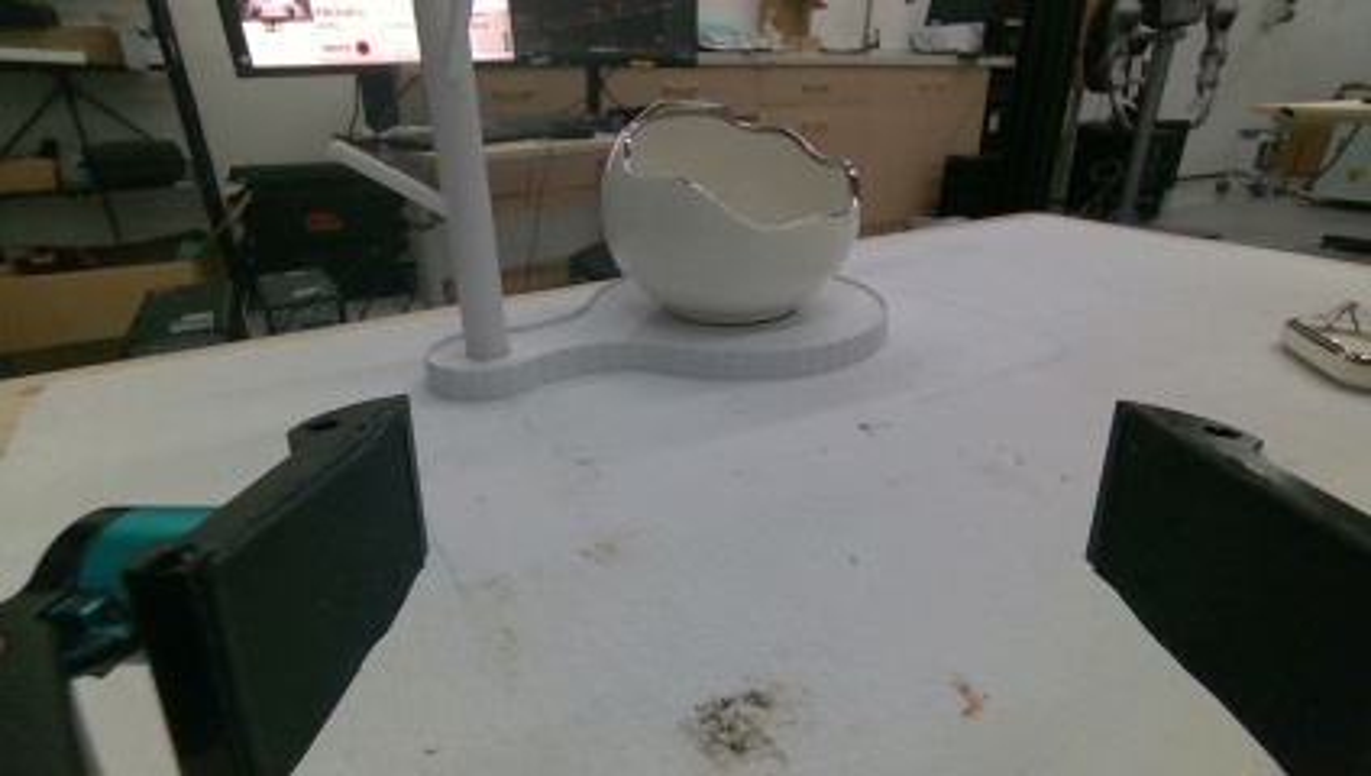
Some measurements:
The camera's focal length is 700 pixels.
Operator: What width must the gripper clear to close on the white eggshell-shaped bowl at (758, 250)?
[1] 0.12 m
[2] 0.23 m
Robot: 1
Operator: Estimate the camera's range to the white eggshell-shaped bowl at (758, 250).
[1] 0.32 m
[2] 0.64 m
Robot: 1
